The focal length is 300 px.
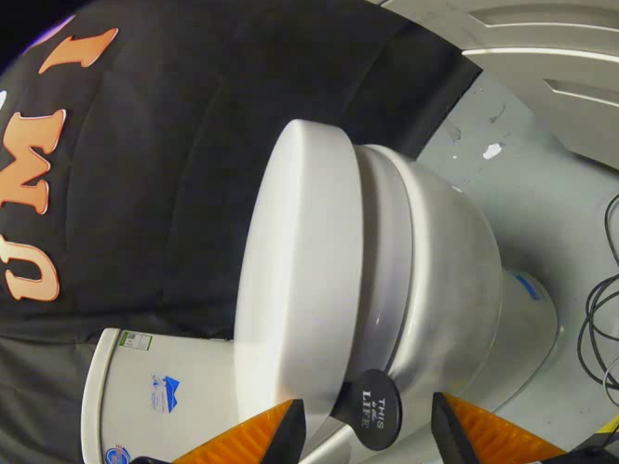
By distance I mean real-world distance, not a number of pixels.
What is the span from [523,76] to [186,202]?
3.379 feet

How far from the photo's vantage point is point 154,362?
48.0 centimetres

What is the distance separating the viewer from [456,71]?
921 millimetres

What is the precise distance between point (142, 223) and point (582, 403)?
133.9 centimetres

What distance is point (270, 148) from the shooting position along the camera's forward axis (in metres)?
0.997

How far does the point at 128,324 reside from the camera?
44.02 inches

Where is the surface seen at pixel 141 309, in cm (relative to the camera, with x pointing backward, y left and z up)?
(-119.0, 80.5, -36.1)

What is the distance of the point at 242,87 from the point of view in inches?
32.92

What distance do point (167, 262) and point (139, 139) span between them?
56.8 centimetres

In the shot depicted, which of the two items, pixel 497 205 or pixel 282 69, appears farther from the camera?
pixel 282 69

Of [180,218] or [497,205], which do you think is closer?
[497,205]

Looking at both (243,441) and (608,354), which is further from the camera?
(608,354)

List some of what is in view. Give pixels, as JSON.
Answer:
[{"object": "lid", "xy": [295, 263]}]

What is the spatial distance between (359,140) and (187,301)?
1.063 meters

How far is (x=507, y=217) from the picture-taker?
571mm

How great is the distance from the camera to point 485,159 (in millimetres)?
697

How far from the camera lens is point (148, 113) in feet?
2.556

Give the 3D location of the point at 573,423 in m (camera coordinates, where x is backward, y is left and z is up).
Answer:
(-0.231, -0.417, -0.342)
